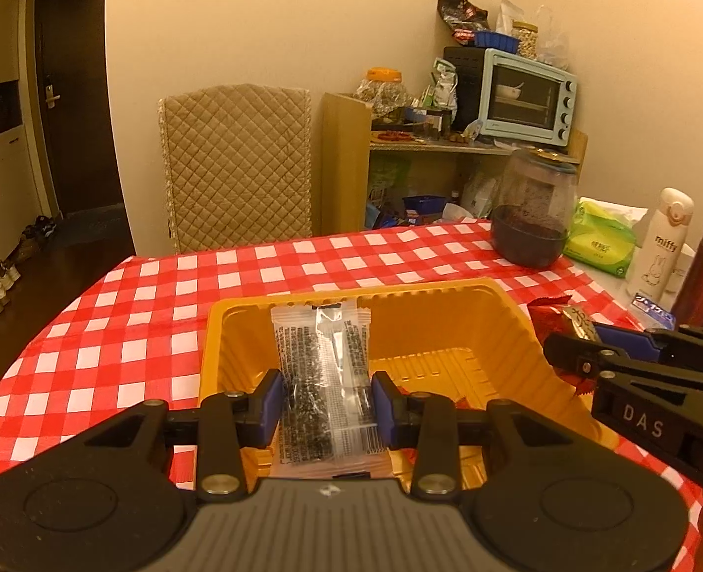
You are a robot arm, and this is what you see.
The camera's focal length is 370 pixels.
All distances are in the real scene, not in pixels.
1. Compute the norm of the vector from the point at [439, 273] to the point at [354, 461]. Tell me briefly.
About 37 cm apart.
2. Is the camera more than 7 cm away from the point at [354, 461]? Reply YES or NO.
YES
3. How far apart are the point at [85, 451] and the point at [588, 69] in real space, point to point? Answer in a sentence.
I get 156 cm.
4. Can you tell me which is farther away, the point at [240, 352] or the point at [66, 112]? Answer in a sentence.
I think the point at [66, 112].
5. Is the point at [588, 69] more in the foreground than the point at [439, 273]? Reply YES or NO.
NO
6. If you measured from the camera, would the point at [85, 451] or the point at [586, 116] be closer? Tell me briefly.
Going with the point at [85, 451].
